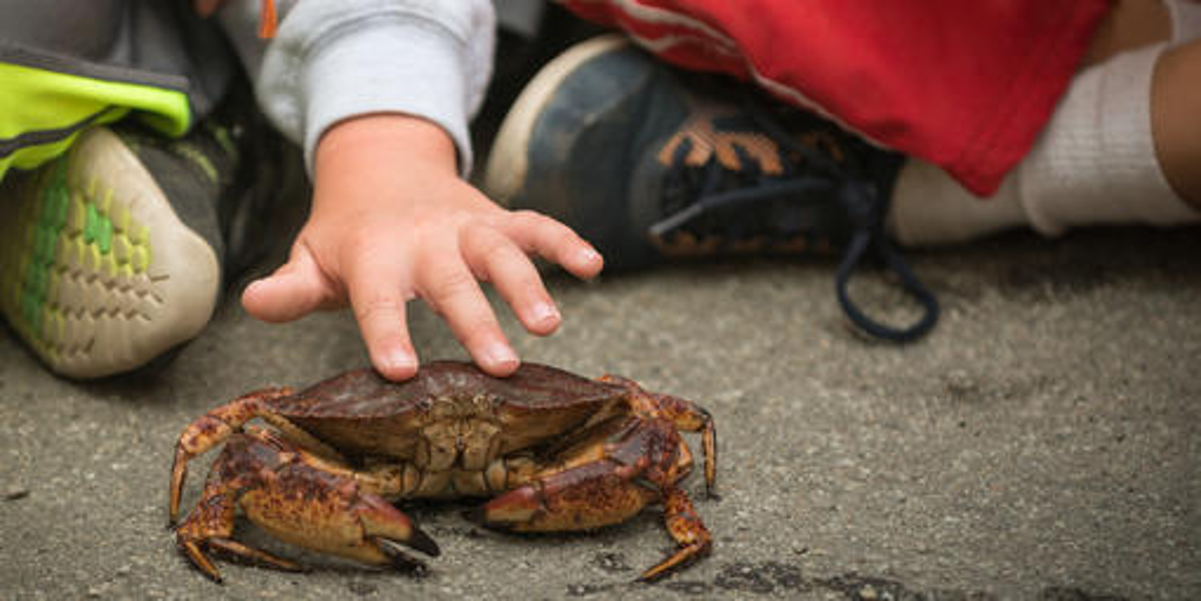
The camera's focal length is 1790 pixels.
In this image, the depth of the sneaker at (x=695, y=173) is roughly 68.0 centimetres.
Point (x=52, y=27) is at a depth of 57.9 centimetres.
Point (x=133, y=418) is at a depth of 58.5 centimetres.
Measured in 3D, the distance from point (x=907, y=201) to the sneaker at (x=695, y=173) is 8.4 centimetres.
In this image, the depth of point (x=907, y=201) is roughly 69.1 centimetres.
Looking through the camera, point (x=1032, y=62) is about 66.1 centimetres away.
